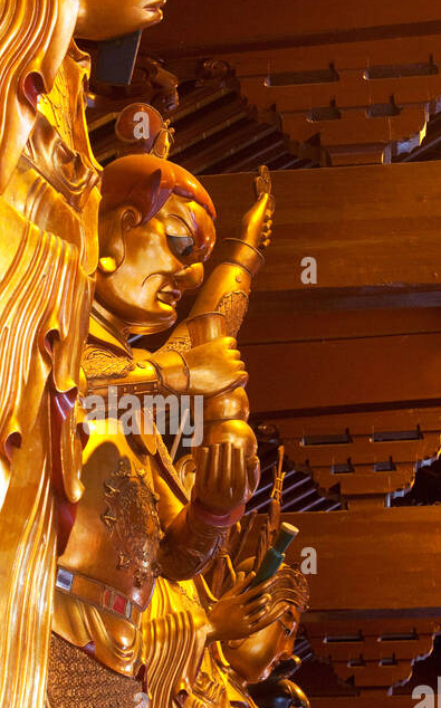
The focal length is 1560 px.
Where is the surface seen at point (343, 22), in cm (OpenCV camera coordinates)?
(34, -93, 450)

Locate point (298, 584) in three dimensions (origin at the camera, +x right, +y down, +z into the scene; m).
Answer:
(0.19, 0.56, 3.75)

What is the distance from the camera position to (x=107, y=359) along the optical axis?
266 centimetres

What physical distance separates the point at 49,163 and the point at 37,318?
28 cm

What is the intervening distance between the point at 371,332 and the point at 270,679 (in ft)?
6.50

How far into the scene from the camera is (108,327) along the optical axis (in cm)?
278

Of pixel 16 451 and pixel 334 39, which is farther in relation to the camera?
pixel 334 39

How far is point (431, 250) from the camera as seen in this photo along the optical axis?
4.45 meters

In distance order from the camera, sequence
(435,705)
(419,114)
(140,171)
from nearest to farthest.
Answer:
1. (140,171)
2. (419,114)
3. (435,705)

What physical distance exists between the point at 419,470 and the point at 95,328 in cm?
707

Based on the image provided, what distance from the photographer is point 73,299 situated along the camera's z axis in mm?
2037

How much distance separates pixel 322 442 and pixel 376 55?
211cm

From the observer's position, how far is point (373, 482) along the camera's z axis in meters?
6.04

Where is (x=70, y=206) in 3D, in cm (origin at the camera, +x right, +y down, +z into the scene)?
(-21, -20, 216)

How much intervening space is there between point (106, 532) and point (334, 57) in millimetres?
2297

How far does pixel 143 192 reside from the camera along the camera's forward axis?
108 inches

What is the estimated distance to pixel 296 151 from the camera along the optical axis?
4603mm

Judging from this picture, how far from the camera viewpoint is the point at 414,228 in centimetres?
446

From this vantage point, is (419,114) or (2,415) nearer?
(2,415)

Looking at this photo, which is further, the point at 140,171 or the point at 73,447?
the point at 140,171

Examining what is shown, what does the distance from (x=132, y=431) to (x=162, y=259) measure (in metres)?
0.31

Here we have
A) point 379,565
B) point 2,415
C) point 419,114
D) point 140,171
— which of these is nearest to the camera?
point 2,415

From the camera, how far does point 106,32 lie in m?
2.06
